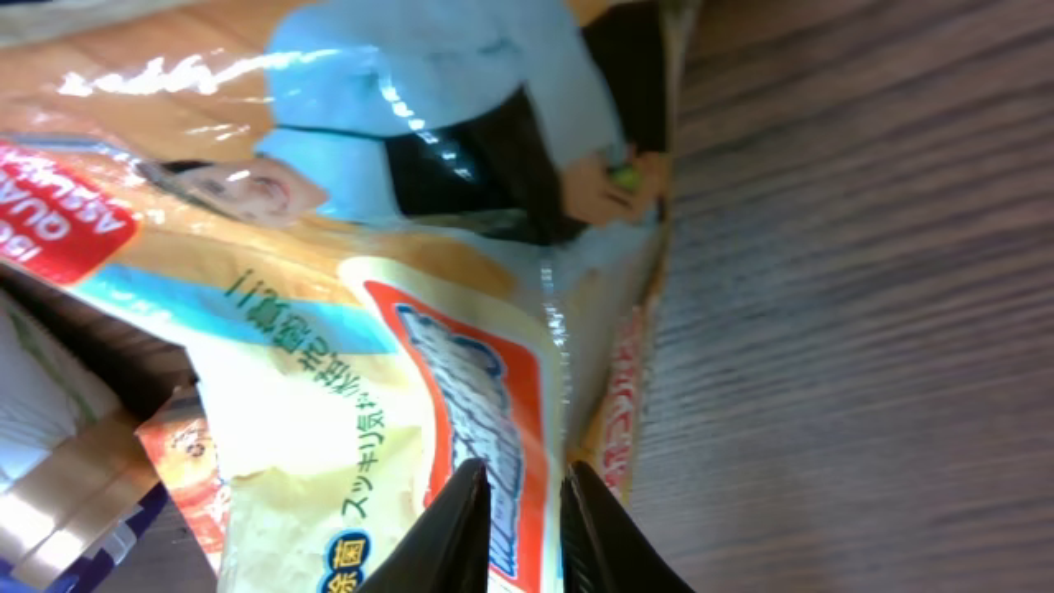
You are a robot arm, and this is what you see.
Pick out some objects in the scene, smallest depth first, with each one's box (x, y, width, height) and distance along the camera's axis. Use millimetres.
plastic food bag: [137, 389, 94, 183], 152 mm
plastic food bag: [0, 292, 168, 301], 163 mm

